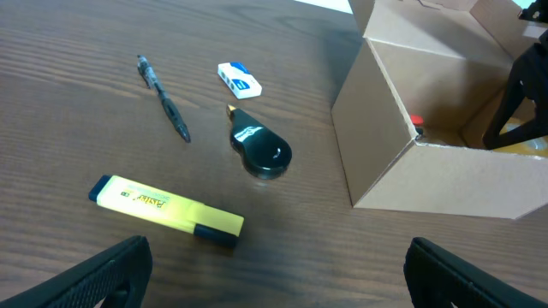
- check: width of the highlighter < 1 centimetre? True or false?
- False.
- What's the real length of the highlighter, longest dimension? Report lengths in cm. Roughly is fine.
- Approximately 11 centimetres.
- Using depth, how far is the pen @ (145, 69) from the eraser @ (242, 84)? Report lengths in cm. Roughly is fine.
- Approximately 11 centimetres.
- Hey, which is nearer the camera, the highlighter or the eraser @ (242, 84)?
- The highlighter.
